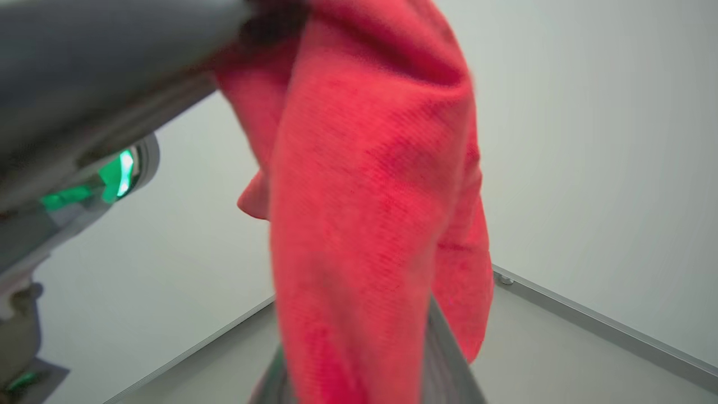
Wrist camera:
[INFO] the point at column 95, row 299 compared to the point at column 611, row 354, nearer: the point at column 95, row 299
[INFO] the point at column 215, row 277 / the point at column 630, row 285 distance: 79.8 centimeters
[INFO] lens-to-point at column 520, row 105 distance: 51.8 centimeters
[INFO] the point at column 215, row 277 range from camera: 54.3 centimeters
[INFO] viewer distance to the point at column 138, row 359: 48.9 centimeters
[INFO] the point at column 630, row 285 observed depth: 49.6 centimeters
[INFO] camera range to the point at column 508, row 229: 63.1 centimeters
